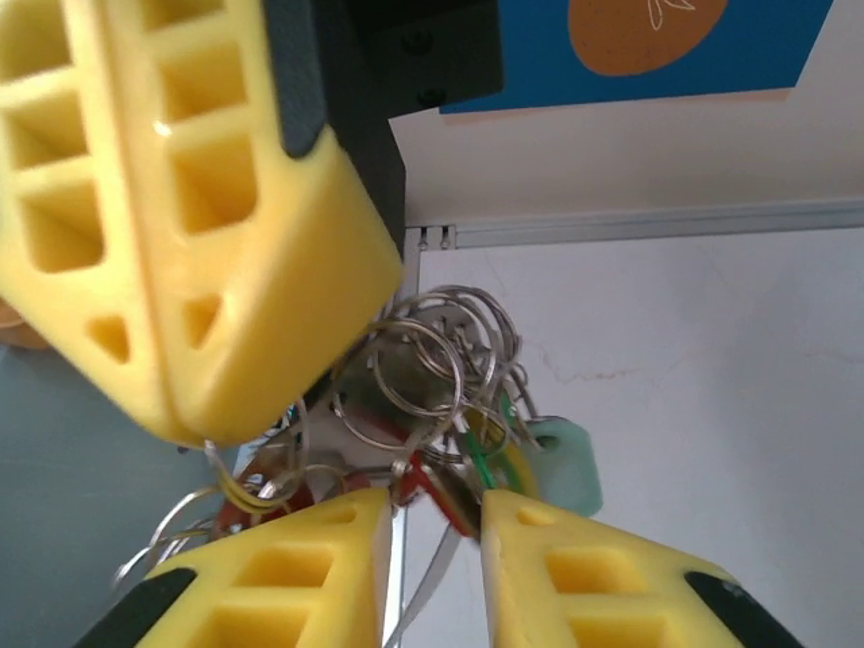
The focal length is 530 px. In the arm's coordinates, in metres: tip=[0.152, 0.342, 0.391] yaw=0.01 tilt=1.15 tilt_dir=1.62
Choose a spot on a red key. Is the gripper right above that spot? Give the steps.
Red key: at (446, 490)
Where the gripper would land: (440, 532)
Error right in the picture ≈ 0.001 m
Error up in the picture ≈ 0.007 m
Picture right, in the arm's axes = (cos(yaw), sin(yaw)) = (cos(0.01), sin(0.01)) = (1.000, 0.010)
Picture up, in the arm's axes = (-sin(yaw), cos(yaw)) = (-0.010, 1.000)
Move = error right × picture right + error up × picture up = 0.001 × (1.000, 0.010) + 0.007 × (-0.010, 1.000) = (0.001, 0.007) m
Target = tip + move = (0.152, 0.342) + (0.001, 0.007) = (0.153, 0.349) m
Distance to move = √(0.001² + 0.007²) = 0.007 m
Lined up (within 0.02 m)? 0.007 < 0.02, so yes
